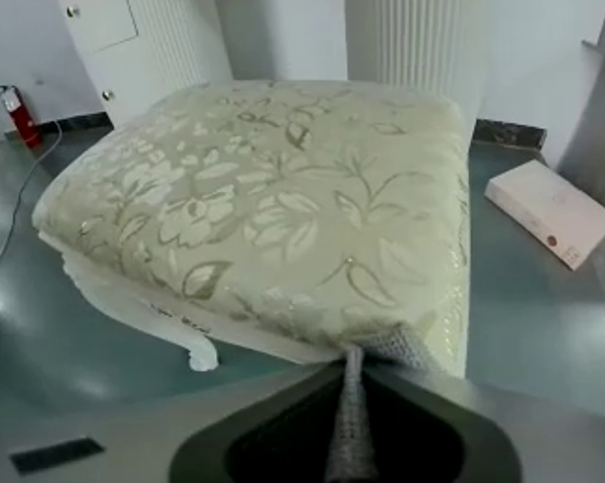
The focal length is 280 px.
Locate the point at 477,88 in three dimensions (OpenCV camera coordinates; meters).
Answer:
(0.306, -0.275, 0.401)

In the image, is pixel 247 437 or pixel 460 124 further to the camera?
pixel 460 124

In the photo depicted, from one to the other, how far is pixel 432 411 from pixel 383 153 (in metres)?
0.134

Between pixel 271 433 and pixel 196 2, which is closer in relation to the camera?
pixel 271 433

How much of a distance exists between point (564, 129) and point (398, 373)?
1.195 meters

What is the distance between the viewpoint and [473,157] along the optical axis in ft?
2.690

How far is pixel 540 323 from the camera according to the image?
0.442m

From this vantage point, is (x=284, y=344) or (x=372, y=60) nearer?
(x=284, y=344)

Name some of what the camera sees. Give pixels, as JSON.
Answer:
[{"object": "cloth", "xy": [342, 474]}]

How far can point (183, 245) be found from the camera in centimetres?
14.2

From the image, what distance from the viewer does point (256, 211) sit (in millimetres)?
145

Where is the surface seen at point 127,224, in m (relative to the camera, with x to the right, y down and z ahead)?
(-0.103, -0.009, 0.157)

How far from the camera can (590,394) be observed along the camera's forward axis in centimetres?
32.1

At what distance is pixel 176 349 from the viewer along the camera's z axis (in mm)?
573

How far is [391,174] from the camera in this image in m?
0.145

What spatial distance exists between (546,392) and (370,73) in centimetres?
66.3

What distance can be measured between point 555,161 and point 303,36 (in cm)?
107.7

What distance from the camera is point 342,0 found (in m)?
0.703
